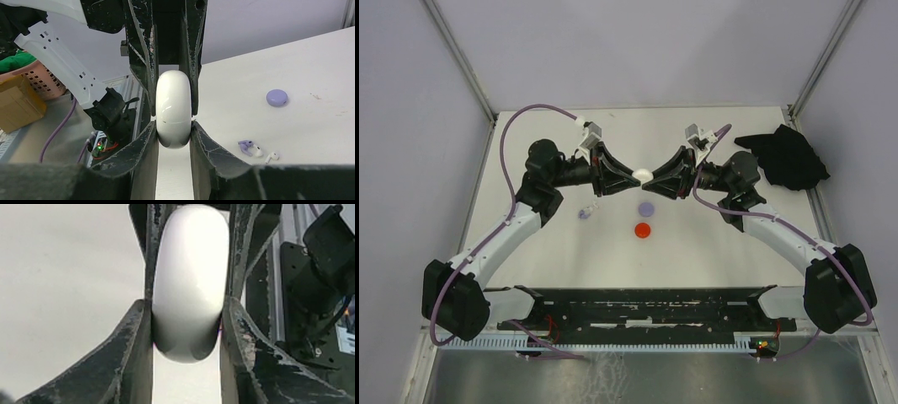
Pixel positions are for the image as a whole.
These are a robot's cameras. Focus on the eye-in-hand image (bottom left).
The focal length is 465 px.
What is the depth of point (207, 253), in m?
0.128
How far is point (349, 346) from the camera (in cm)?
59.9
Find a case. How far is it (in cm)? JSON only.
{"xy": [189, 283], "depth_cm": 12.4}
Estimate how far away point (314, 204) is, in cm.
79.2
